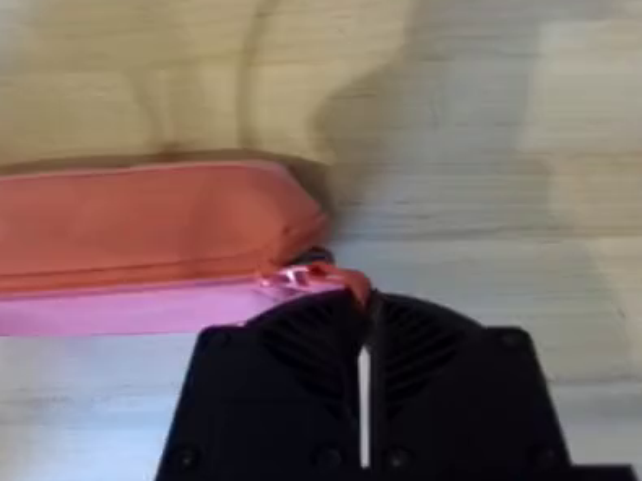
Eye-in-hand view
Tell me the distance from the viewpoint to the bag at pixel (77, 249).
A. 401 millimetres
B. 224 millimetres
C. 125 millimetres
B
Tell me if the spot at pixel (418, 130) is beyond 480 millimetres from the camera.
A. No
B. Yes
A
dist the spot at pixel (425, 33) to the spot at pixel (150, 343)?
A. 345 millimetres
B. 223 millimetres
B
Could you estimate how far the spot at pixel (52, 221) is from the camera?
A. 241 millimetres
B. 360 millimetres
A
